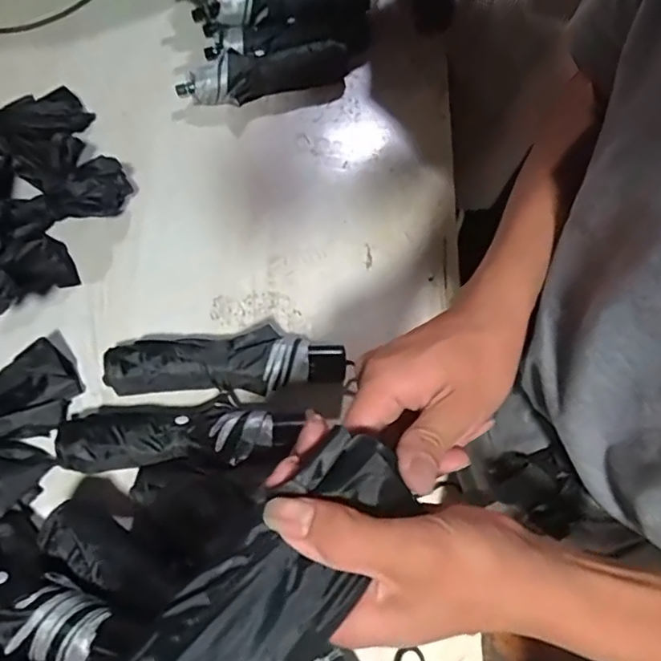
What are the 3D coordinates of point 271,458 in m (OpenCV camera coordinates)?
(-0.055, 0.120, 0.513)

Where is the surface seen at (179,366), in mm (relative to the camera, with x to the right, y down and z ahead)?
(-150, 35, 540)

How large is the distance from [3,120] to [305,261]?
15.95 inches

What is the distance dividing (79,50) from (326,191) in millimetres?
415

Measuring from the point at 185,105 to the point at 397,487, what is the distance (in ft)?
2.068

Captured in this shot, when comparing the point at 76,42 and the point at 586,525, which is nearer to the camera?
the point at 586,525

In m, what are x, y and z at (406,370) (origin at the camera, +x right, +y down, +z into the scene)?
(0.040, 0.021, 0.287)

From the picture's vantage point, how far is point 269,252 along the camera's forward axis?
2.117 feet

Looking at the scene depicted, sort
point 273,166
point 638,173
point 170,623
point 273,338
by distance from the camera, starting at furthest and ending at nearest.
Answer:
point 273,166 → point 273,338 → point 638,173 → point 170,623

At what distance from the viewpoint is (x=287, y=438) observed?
0.526 meters

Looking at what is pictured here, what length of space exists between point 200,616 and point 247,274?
45.0cm

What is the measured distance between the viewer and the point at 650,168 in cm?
25.8

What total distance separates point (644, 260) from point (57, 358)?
0.520 meters

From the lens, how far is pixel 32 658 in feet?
1.265

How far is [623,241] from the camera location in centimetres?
27.6

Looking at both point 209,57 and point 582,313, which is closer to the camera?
point 582,313

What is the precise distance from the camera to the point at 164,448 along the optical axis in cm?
51.0

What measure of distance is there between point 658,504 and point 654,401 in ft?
0.200

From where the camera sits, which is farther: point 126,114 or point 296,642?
point 126,114

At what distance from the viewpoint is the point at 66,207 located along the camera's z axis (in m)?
0.608

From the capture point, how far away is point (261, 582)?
0.750ft

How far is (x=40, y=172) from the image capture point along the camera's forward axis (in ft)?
2.006

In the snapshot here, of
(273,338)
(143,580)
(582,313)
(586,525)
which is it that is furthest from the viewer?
(273,338)
